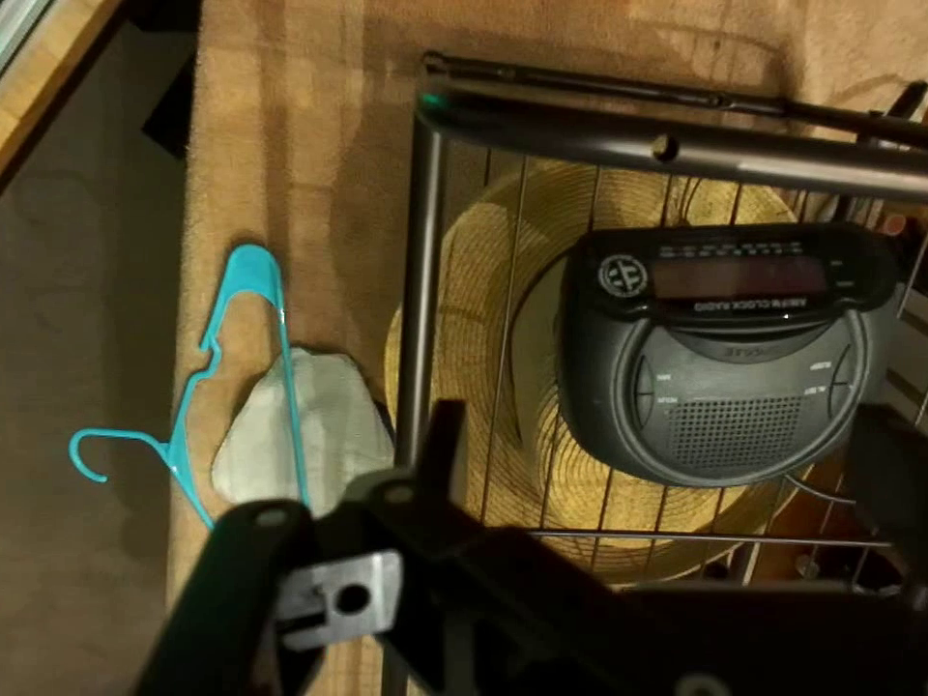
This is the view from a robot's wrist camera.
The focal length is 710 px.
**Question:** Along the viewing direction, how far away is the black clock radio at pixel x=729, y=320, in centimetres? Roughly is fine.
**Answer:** 27cm

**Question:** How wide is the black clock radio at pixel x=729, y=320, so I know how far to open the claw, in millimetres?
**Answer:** 131mm

